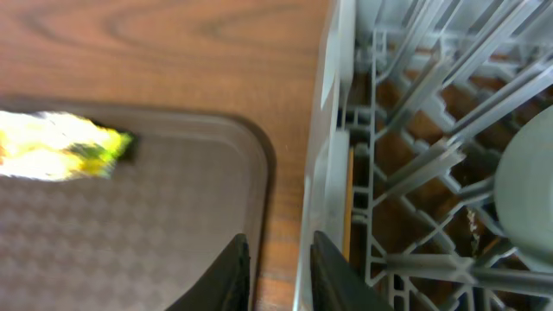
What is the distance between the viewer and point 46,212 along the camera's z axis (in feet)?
0.728

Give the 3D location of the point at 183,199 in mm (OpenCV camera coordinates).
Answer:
(-72, 36, 222)

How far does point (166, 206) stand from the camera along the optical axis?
221 millimetres

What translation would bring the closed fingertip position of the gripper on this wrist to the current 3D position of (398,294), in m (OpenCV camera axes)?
(0.080, 0.055, 0.083)

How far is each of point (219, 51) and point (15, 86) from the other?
0.199 meters

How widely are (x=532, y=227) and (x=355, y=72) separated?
6.60 inches

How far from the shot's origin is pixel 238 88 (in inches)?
10.25

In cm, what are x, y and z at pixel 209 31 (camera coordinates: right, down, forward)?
(-6.6, -12.5, 28.5)

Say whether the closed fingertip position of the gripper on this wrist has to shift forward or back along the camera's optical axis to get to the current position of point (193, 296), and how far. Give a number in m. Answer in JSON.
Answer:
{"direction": "back", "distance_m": 0.038}

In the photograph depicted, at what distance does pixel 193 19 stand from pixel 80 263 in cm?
24.6

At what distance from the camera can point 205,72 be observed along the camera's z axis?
0.268 metres

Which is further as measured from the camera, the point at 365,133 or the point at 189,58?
the point at 189,58

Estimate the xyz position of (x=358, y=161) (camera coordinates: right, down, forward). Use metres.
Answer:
(0.064, 0.005, 0.214)

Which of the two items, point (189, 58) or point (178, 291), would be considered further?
point (189, 58)

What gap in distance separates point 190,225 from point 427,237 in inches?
6.88

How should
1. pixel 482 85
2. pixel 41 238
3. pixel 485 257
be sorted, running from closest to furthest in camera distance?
1. pixel 485 257
2. pixel 41 238
3. pixel 482 85

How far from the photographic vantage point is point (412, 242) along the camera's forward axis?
0.202m

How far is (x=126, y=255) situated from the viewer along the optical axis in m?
0.209

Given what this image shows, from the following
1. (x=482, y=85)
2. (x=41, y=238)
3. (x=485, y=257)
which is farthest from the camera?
(x=482, y=85)

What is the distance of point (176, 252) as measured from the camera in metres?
0.208

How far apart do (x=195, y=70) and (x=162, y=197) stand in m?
0.124

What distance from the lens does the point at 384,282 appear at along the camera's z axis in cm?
18.7

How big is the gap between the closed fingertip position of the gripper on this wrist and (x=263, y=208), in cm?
12.2

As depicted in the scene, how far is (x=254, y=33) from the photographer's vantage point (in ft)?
0.926

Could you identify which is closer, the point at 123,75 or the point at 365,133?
the point at 365,133

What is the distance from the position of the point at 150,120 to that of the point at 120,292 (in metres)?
0.135

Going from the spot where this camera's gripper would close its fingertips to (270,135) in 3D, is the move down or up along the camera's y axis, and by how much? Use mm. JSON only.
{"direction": "up", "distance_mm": 51}
